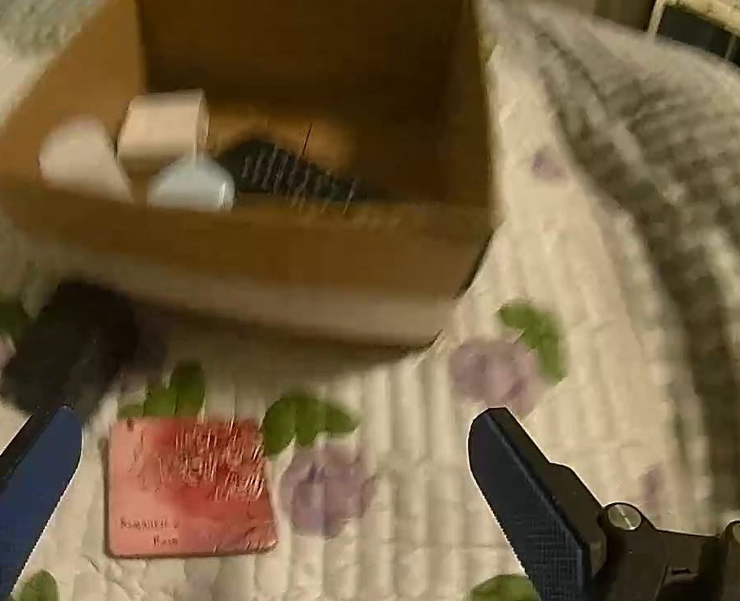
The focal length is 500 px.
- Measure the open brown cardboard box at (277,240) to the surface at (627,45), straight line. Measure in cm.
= 44.2
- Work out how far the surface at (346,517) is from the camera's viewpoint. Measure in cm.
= 20.5
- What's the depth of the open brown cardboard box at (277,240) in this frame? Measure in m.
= 0.173
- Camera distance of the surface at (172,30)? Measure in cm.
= 28.2
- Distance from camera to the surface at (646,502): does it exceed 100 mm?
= yes
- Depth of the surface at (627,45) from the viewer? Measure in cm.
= 40.8
